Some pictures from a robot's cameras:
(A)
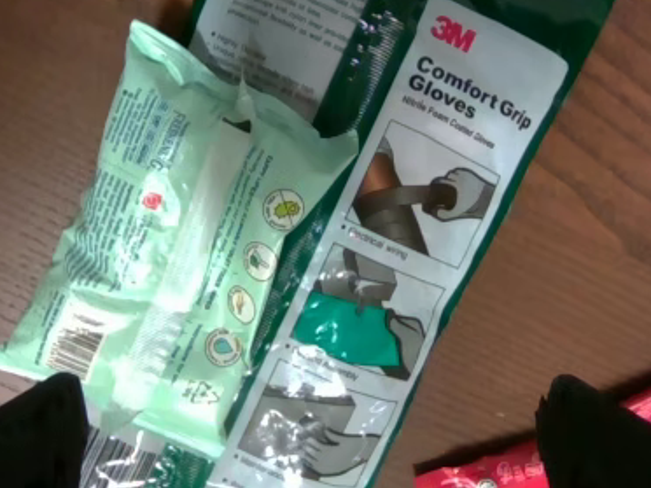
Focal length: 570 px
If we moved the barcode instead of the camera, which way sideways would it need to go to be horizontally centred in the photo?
right
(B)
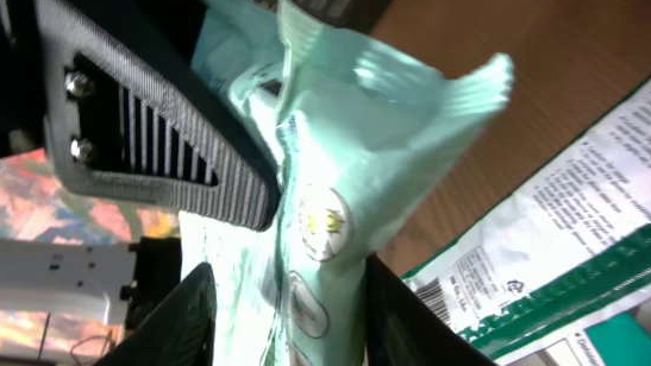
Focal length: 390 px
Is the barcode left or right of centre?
right
